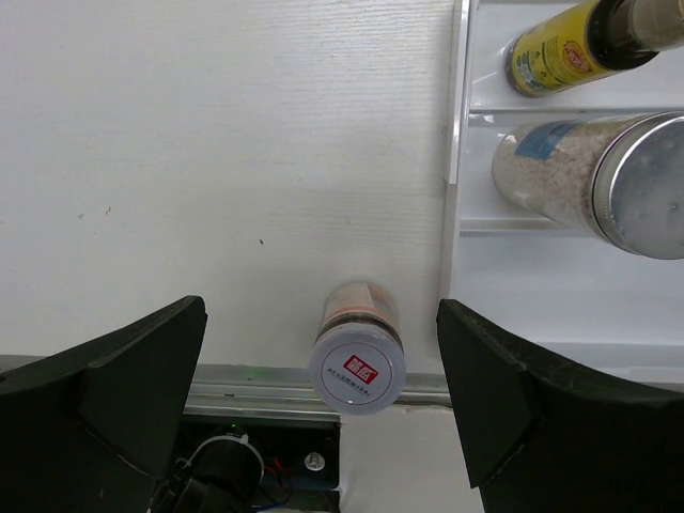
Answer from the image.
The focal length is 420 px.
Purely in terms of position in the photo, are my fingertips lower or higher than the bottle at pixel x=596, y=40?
lower
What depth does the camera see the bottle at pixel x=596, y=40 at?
184 millimeters
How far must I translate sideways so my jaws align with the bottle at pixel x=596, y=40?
121 millimeters right
